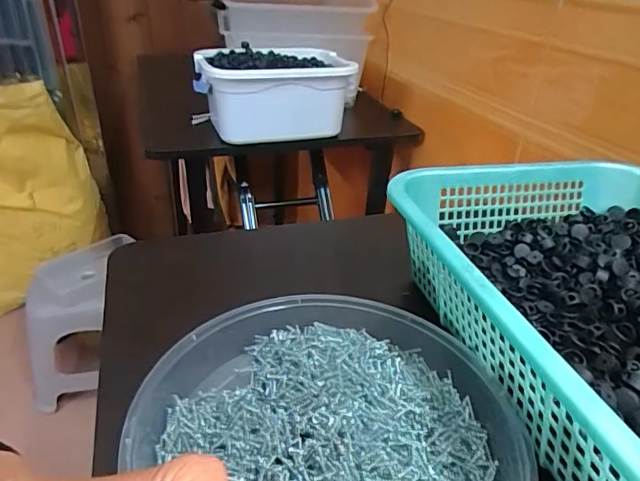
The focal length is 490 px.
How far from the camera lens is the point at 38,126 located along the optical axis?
53.26 inches

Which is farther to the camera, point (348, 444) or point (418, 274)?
point (418, 274)

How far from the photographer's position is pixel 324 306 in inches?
15.78

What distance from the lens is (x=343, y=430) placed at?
29.4cm

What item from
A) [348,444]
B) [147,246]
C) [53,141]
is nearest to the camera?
[348,444]

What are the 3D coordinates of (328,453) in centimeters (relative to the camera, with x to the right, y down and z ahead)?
(0.5, 12.4, 28.4)

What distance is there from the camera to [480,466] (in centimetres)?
30.0

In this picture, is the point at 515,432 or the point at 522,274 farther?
the point at 522,274

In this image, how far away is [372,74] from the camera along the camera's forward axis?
3.752ft

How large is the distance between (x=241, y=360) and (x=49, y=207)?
1332 millimetres

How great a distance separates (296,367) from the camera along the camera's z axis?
0.352 metres

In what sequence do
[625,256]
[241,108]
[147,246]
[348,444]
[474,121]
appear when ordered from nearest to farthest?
[348,444] → [625,256] → [147,246] → [241,108] → [474,121]

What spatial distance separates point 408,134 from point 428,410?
2.216 feet

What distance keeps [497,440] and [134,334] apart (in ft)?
1.164

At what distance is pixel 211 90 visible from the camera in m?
0.777

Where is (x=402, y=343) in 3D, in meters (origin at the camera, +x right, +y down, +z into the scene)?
(0.065, 0.082, 0.386)

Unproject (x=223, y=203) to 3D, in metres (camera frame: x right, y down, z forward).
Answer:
(-0.332, -0.126, 1.679)

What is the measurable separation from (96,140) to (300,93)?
3.483ft

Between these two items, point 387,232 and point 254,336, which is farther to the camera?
point 387,232

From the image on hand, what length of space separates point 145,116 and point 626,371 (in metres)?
1.399

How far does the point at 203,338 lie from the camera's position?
0.360m

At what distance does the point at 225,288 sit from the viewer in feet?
1.754

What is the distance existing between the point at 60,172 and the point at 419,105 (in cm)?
107.0
